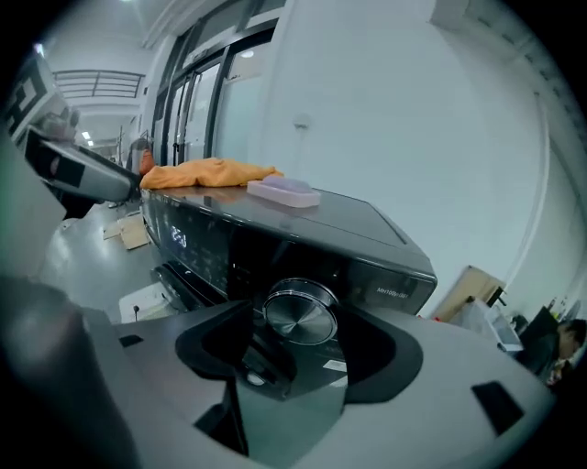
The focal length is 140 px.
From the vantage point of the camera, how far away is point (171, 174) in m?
0.20

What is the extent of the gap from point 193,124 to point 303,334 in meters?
2.60

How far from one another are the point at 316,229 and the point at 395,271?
0.08 m

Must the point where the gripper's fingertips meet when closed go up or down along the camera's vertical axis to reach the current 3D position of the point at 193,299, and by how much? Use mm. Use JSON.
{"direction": "down", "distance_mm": 50}

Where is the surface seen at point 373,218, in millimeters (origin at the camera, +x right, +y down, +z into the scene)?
(122, -22, 189)

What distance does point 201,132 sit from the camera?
1424 millimetres

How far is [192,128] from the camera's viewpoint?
147.8 cm

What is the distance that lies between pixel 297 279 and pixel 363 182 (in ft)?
2.63

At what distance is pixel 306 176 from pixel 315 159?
0.382ft

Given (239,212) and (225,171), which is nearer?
(239,212)

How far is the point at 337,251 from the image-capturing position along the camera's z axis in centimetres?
9.5

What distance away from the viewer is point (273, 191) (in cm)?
20.3

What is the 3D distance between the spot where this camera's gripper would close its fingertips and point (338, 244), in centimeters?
6.2

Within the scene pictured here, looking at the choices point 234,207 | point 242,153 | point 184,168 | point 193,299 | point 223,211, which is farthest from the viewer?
point 242,153

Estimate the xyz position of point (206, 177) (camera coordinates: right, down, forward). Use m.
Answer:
(-0.168, -0.112, 0.240)

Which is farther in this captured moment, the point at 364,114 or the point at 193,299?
the point at 364,114

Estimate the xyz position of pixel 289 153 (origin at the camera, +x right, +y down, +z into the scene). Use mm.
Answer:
(-15, -522, 830)

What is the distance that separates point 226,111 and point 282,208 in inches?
75.55

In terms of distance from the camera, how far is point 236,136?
4.186ft

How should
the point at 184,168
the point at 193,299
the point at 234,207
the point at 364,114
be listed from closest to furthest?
the point at 234,207
the point at 193,299
the point at 184,168
the point at 364,114

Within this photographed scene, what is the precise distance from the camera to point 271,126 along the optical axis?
810mm

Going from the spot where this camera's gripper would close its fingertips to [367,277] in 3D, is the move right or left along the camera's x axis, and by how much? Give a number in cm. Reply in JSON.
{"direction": "right", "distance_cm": 6.2}

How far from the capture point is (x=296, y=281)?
110 mm

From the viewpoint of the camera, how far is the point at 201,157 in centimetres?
154.9

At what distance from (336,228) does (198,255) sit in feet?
0.53

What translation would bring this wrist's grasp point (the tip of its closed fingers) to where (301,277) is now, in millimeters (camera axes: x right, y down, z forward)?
(15, -18, 1)
